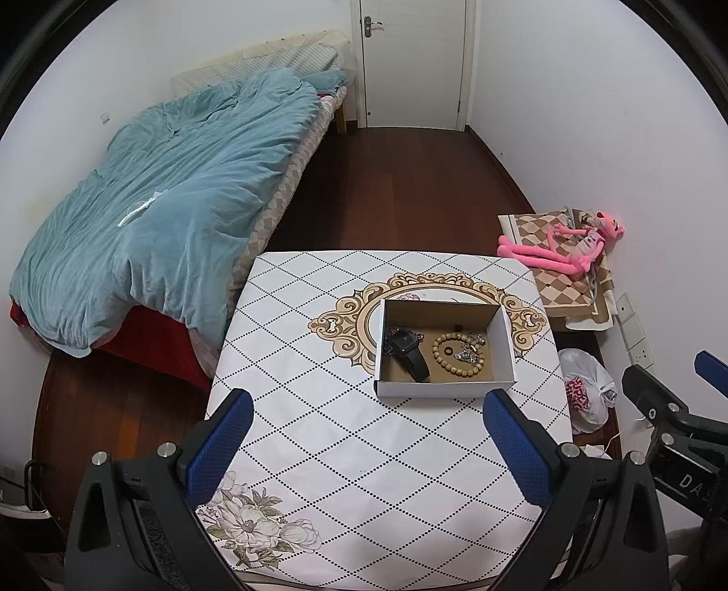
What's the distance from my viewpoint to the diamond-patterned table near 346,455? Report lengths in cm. ~33.5 centimeters.
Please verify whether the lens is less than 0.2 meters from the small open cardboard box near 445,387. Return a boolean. False
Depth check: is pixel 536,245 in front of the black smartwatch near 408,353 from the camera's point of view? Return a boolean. False
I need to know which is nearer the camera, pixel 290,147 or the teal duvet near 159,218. The teal duvet near 159,218.
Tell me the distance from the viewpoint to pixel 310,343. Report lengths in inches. ~17.1 inches.
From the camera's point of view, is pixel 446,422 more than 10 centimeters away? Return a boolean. True
